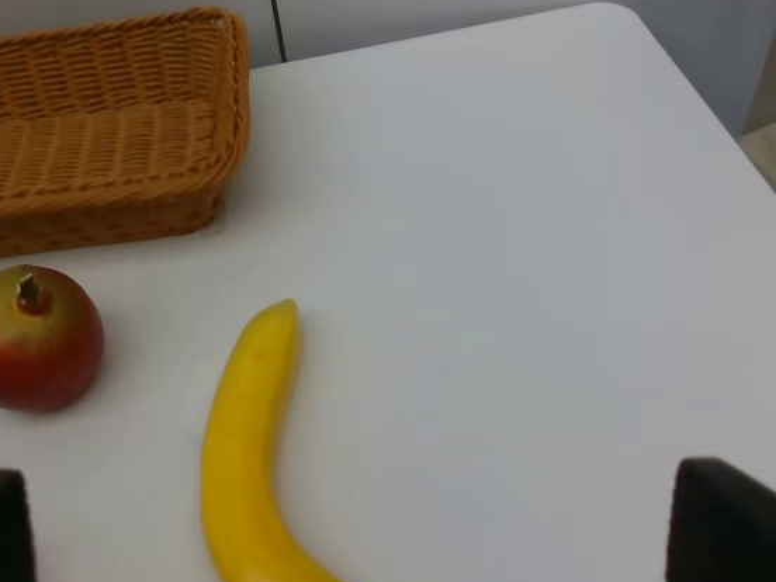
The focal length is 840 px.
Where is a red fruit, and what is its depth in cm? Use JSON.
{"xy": [27, 335], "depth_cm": 41.1}
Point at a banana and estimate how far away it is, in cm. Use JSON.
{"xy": [264, 567], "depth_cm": 35.8}
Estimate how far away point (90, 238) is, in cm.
52.9
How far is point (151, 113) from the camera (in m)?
0.63
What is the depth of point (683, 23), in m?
0.68
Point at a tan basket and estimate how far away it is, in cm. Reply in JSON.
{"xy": [99, 132], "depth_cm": 62.1}
